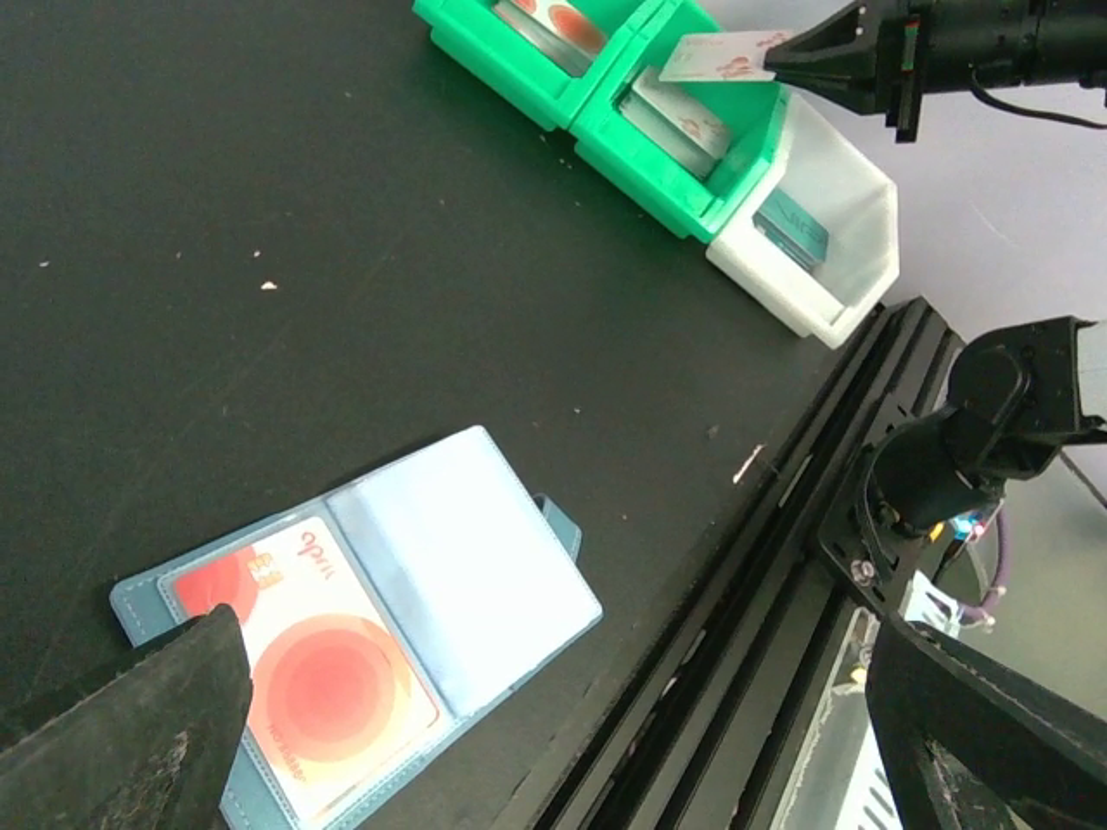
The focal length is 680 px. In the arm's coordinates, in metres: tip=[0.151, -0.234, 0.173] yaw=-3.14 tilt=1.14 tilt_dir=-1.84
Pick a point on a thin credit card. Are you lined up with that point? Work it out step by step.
Thin credit card: pixel (343, 709)
Spot straight below the gripper: (300, 782)
Error right in the image ≈ 0.008 m
Error up in the image ≈ 0.022 m
Image right, in the arm's axes = (cos(yaw), sin(yaw)) = (cos(-3.14), sin(-3.14)) = (-1.000, -0.002)
Image up, in the arm's axes = (-sin(yaw), cos(yaw)) = (0.002, -1.000)
Move = error right * image right + error up * image up = 0.008 * (-1.000, -0.002) + 0.022 * (0.002, -1.000) = (-0.008, -0.022) m
Target = tip + move = (0.151, -0.234) + (-0.008, -0.022) = (0.143, -0.256) m
Distance to move = sqrt((-0.008)^2 + (-0.022)^2) = 0.023 m
Lined up (within 0.02 m)? 0.023 >= 0.02, so no
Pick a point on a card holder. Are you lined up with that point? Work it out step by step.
Card holder: pixel (405, 597)
Spot straight below the gripper: (300, 782)
Error right in the image ≈ 0.023 m
Error up in the image ≈ 0.064 m
Image right, in the arm's axes = (cos(yaw), sin(yaw)) = (cos(-3.14), sin(-3.14)) = (-1.000, -0.002)
Image up, in the arm's axes = (-sin(yaw), cos(yaw)) = (0.002, -1.000)
Move = error right * image right + error up * image up = 0.023 * (-1.000, -0.002) + 0.064 * (0.002, -1.000) = (-0.023, -0.064) m
Target = tip + move = (0.151, -0.234) + (-0.023, -0.064) = (0.128, -0.298) m
Distance to move = sqrt((-0.023)^2 + (-0.064)^2) = 0.068 m
Lined up (within 0.02 m)? 0.068 >= 0.02, so no
